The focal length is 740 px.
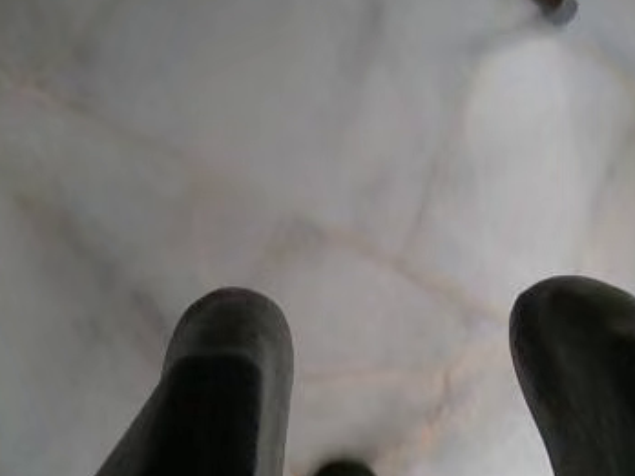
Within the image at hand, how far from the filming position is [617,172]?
69.2 cm

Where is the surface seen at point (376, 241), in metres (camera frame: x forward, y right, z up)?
(0.674, 0.053, -0.004)

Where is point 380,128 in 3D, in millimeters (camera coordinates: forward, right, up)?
(694, 58, 101)

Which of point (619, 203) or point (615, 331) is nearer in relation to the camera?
point (615, 331)

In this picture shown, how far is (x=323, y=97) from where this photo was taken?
2.291 ft

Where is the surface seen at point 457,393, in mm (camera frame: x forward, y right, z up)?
(650, 124, -139)

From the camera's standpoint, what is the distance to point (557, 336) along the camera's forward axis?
88mm

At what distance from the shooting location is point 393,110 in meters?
0.697

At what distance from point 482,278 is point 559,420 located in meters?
0.595

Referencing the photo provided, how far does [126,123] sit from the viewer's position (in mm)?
690

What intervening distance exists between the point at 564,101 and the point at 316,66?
0.236 meters

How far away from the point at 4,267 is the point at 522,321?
0.643m

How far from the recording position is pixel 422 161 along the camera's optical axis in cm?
68.9

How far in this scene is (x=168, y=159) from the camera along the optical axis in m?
0.684

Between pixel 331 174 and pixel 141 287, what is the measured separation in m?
0.203

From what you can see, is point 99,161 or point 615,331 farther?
point 99,161

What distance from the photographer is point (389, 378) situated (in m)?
0.650

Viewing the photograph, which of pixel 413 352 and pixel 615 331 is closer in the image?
pixel 615 331

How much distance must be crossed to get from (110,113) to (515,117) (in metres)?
0.380

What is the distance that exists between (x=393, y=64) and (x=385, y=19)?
4.6cm

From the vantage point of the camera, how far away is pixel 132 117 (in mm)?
692
